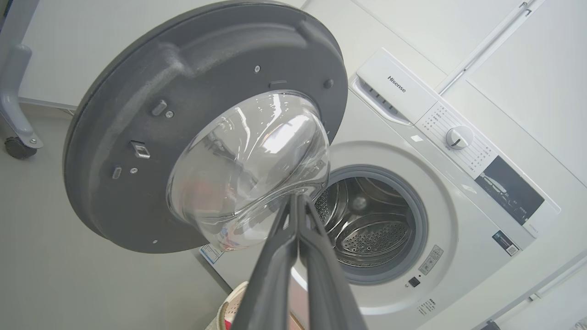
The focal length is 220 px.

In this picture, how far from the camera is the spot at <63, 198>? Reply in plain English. That's 515 millimeters.
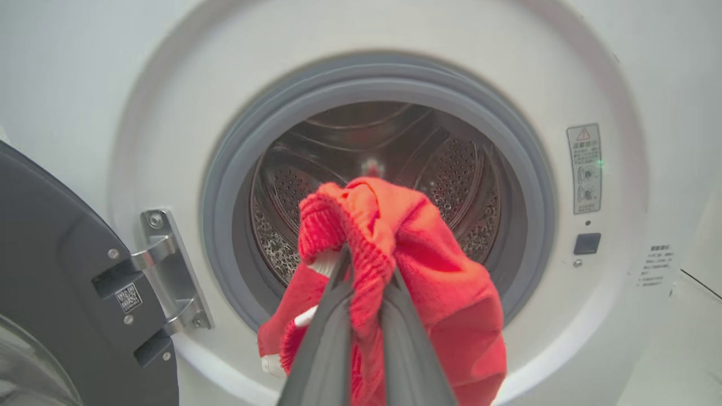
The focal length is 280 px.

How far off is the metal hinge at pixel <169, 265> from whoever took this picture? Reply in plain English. I'd estimate 270 millimeters.
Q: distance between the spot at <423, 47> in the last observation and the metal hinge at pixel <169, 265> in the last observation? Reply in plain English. I'd say 300 millimeters.
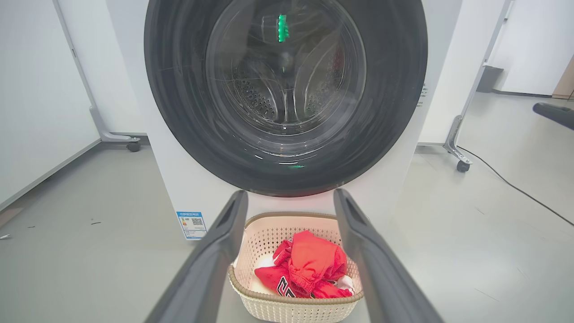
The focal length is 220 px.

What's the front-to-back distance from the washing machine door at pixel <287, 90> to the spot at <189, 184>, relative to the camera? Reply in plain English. 90 millimeters behind.
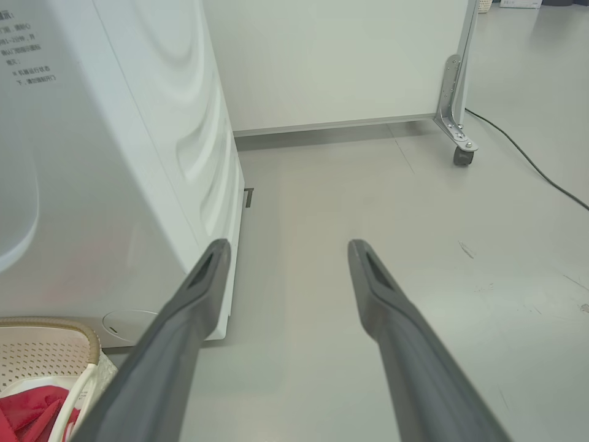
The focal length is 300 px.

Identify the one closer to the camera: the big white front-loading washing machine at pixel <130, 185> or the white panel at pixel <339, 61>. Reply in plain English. The nearer one is the big white front-loading washing machine.
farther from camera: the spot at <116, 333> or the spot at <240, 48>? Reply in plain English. The farther one is the spot at <240, 48>.
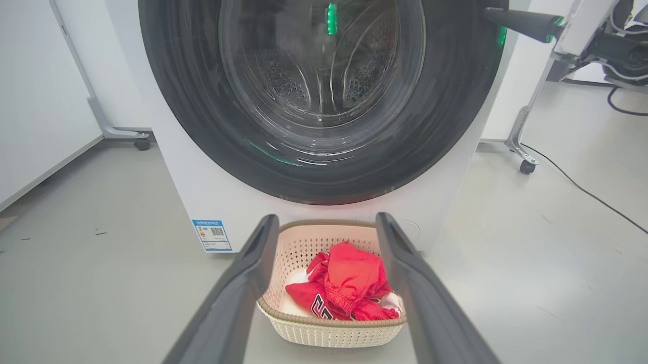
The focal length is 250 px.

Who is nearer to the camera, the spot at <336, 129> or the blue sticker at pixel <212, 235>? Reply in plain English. Going with the spot at <336, 129>.
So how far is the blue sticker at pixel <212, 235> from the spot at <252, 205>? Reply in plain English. Close to 152 millimeters.
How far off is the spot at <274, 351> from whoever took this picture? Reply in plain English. Roughly 444 millimeters from the viewpoint.
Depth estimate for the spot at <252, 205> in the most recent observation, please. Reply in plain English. Close to 543 millimeters.
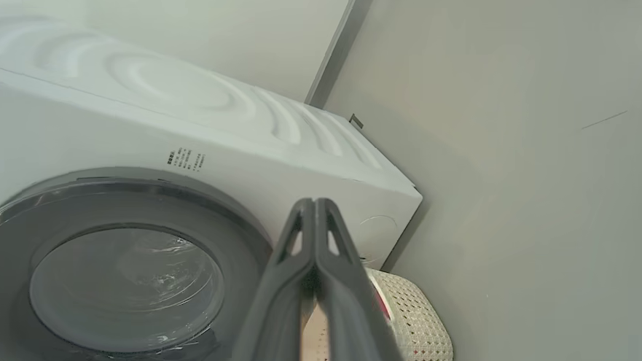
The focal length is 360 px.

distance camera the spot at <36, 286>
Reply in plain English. Maybe 514 millimeters.
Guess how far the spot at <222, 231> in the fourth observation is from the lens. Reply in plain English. Roughly 532 millimeters.
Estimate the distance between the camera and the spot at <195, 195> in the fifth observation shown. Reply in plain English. The depth is 533 millimeters.
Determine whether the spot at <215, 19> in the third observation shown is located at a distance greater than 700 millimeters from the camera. no
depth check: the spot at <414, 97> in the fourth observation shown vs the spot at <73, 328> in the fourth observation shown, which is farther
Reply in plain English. The spot at <414, 97> in the fourth observation shown, it's more distant.
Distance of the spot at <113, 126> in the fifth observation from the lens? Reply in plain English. Approximately 1084 millimeters.
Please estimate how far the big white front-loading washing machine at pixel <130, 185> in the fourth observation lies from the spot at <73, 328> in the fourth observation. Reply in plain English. Looks like 249 millimeters.
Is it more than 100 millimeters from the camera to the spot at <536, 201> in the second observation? yes
